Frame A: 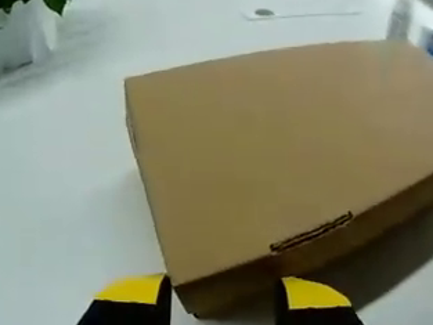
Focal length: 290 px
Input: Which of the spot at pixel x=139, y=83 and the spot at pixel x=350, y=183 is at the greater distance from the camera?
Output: the spot at pixel x=139, y=83
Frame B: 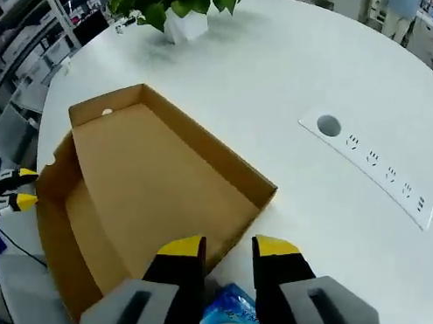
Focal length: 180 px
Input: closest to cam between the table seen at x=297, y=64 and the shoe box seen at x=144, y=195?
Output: the shoe box
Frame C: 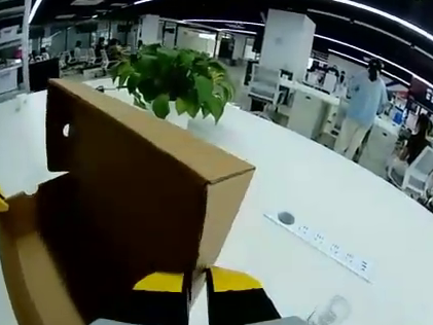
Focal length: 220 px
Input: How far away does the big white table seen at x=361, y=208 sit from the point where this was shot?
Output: 0.518 meters
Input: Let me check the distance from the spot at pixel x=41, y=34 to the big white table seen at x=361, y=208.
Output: 7.489 meters
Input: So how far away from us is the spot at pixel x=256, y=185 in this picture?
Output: 0.529 meters
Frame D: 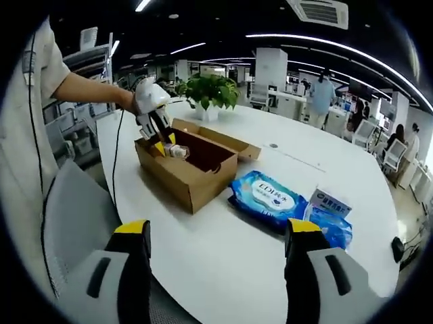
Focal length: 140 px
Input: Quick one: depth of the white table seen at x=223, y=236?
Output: 0.253 meters
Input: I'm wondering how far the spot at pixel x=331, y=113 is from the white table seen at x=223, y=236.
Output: 3.053 meters
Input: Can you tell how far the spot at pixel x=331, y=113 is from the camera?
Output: 2.023 meters
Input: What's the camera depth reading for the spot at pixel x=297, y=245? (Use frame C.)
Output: 0.375 meters
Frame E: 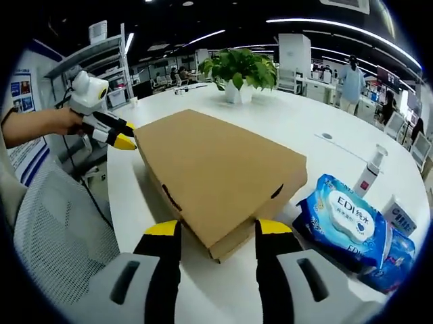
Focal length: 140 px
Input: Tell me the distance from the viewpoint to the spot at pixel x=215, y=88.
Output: 1.105 meters
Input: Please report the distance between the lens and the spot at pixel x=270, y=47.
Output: 4.287 meters
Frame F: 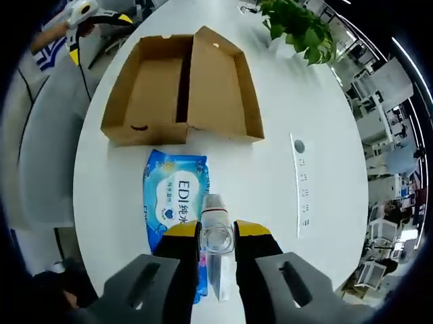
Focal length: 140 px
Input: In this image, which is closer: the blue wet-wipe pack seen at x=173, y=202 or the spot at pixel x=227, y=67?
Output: the blue wet-wipe pack seen at x=173, y=202
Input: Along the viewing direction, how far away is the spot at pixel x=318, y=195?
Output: 0.328 meters
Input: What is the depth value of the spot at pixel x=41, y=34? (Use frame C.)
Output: 3.900 meters
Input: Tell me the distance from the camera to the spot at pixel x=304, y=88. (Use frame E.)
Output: 2.611 meters
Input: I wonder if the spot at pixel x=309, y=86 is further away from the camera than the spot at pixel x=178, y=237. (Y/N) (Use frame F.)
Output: Y
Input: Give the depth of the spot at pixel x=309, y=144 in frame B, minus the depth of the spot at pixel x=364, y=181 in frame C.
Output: -0.430 meters
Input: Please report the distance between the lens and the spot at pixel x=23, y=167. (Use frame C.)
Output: 0.413 meters
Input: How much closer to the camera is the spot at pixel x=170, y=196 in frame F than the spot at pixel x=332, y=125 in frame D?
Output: 1.876 meters
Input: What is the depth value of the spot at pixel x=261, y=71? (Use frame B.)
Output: 0.319 meters
